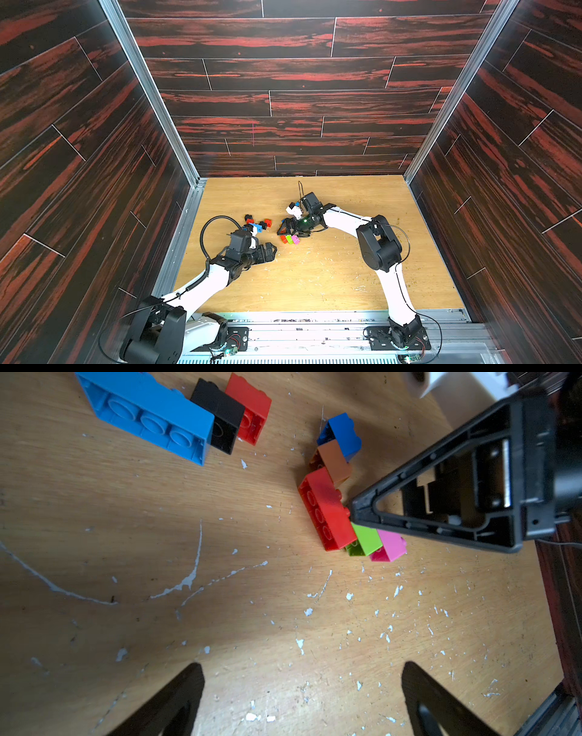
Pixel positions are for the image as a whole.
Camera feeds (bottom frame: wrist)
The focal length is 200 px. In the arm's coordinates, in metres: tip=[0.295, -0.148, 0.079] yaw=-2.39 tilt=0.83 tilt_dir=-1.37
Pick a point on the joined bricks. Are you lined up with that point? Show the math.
Joined bricks: at (326, 513)
Going straight down, the gripper lands at: (251, 645)
Gap right in the picture ~ 0.052 m
Gap up in the picture ~ 0.099 m
Picture right, in the arm's axes = (cos(yaw), sin(yaw)) = (cos(-2.39), sin(-2.39)) = (-0.731, -0.683)
Picture up, in the arm's axes = (-sin(yaw), cos(yaw)) = (0.683, -0.731)
Move = gap right * picture right + gap up * picture up = 0.052 * (-0.731, -0.683) + 0.099 * (0.683, -0.731) = (0.030, -0.108) m
Goal = tip + move = (0.295, -0.148) + (0.030, -0.108) = (0.325, -0.256) m
Distance to move = sqrt(0.030**2 + (-0.108)**2) = 0.112 m
Lined up (within 0.02 m)? 0.112 >= 0.02, so no
